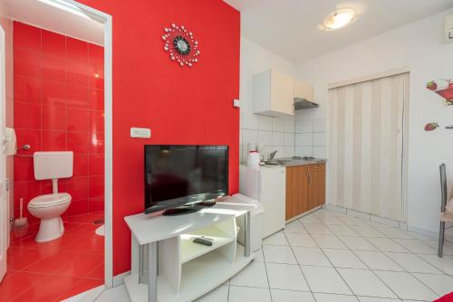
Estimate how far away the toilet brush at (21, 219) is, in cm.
219.4
